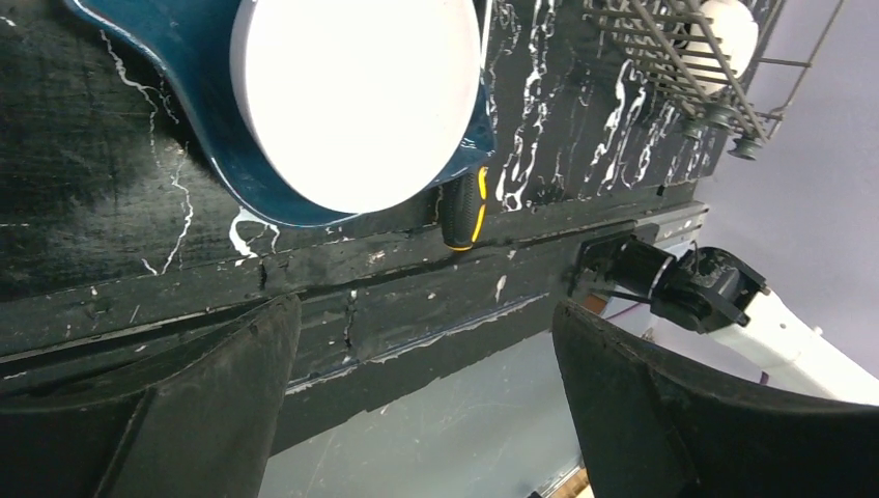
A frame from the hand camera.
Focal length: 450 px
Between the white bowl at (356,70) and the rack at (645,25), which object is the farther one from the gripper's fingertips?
the rack
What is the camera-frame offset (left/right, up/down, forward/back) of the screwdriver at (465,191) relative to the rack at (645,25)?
left by 4.7 inches, then down by 4.3 inches, then forward by 0.2 inches
